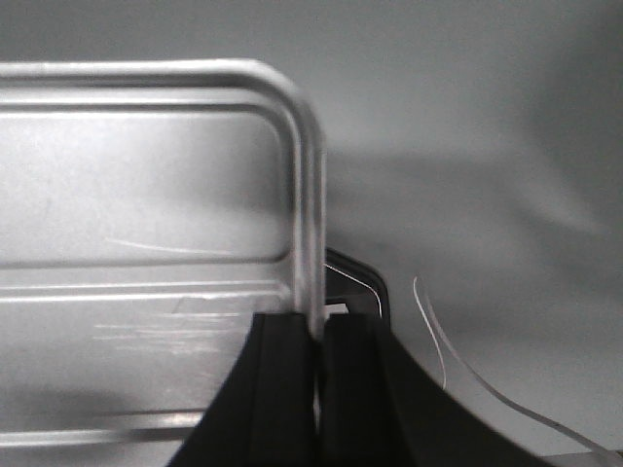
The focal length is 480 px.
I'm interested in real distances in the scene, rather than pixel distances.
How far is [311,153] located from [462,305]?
3.128ft

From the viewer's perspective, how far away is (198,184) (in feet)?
0.407

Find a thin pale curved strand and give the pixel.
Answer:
[427,320]

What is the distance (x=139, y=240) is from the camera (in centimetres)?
12.9

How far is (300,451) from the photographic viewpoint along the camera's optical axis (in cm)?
7.0

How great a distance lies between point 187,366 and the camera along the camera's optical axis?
0.455ft

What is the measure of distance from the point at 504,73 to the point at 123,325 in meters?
0.968

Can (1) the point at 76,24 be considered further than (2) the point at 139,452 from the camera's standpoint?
Yes

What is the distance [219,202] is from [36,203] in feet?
0.155

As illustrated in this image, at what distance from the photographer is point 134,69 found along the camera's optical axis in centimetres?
11.5

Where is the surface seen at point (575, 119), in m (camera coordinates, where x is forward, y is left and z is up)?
(0.990, -0.538, 0.200)

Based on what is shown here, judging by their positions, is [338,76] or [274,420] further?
[338,76]

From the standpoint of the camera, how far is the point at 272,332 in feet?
0.333

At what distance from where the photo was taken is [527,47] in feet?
3.111

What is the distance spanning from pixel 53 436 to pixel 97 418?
0.015 meters

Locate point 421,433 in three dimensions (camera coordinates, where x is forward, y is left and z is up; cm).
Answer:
(6.9, -1.6, -3.1)

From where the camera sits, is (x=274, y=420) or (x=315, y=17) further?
(x=315, y=17)

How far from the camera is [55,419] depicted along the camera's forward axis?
5.60 inches
